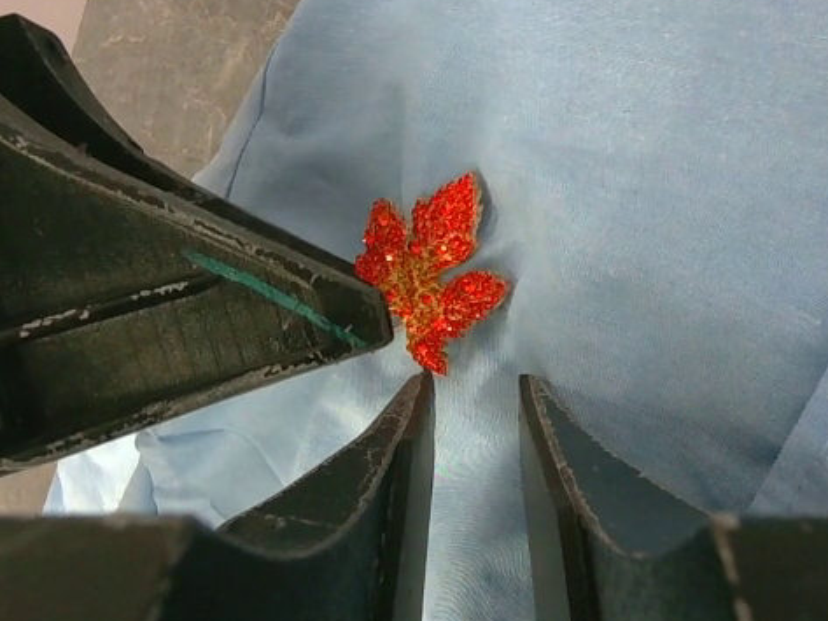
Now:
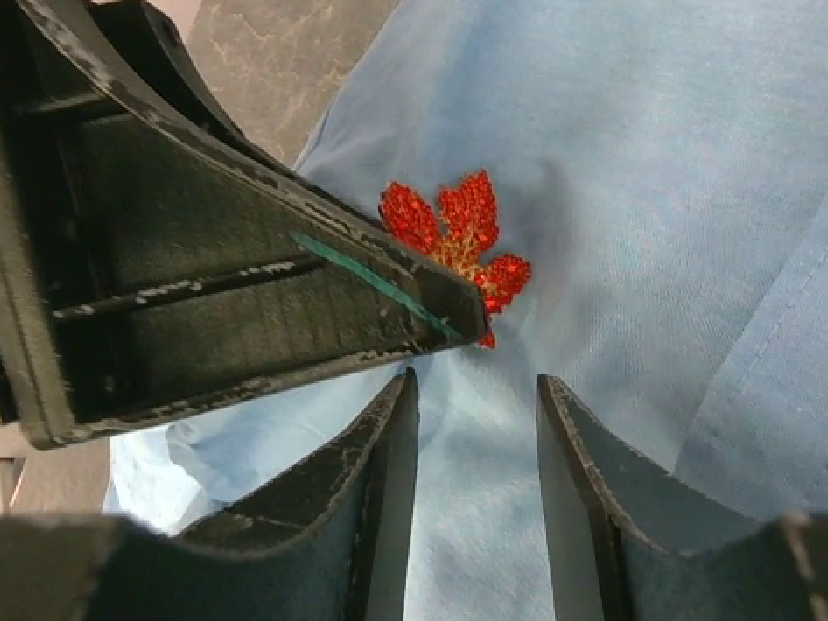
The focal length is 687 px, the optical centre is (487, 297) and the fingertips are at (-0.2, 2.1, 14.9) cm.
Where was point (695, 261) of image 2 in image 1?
[732, 284]
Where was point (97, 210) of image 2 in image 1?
out of view
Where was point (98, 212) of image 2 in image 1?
out of view
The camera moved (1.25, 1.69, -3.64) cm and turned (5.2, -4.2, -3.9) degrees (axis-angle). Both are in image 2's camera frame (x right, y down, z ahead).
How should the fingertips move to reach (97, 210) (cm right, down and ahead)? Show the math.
Same point in image 1: out of view, so can't triangulate
Depth: about 13.5 cm
Right of the camera = (x - centre x) * depth / focal length = (97 - 487) * 13.5 / 687 = -7.7 cm
Down from the camera = (y - centre y) * depth / focal length = (210 - 297) * 13.5 / 687 = -1.7 cm
Offset = (right, down, depth) - fingertips = (-7.7, -1.7, 13.5) - (-0.2, 2.1, 14.9) = (-7.5, -3.8, -1.4) cm
Would closing now pinch that exact spot? no
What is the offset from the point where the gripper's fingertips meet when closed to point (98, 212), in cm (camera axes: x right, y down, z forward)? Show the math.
Same point in image 1: out of view, so can't triangulate
Depth: about 13.5 cm
Right of the camera = (x - centre x) * depth / focal length = (98 - 487) * 13.5 / 687 = -7.6 cm
Down from the camera = (y - centre y) * depth / focal length = (212 - 297) * 13.5 / 687 = -1.7 cm
Offset = (right, down, depth) - fingertips = (-7.6, -1.7, 13.5) - (-0.2, 2.1, 14.9) = (-7.4, -3.8, -1.4) cm
Would closing now pinch that exact spot? no
